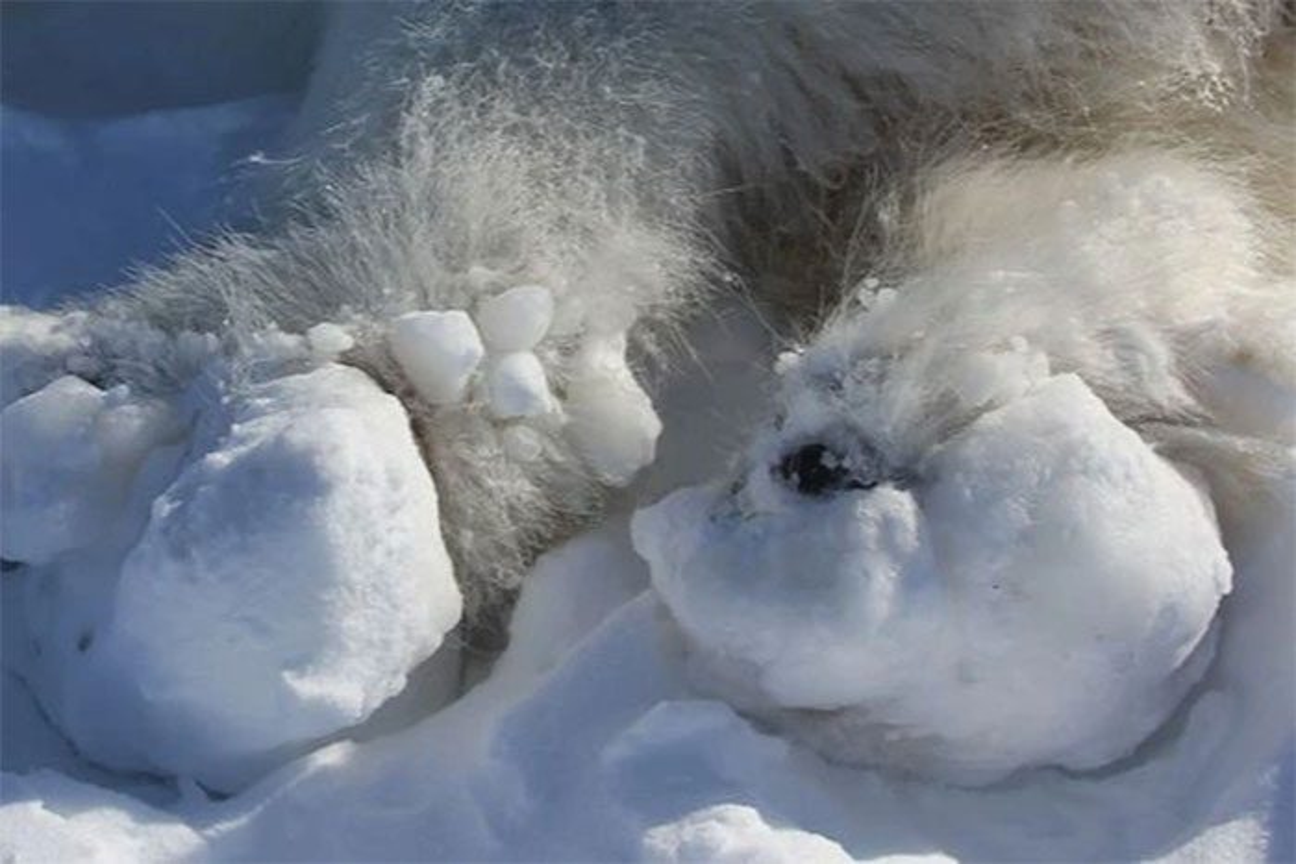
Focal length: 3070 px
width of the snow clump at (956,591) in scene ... 101 millimeters
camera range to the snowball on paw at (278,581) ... 554 millimeters
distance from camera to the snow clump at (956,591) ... 554 millimeters
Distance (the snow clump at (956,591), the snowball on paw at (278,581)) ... 122 millimeters
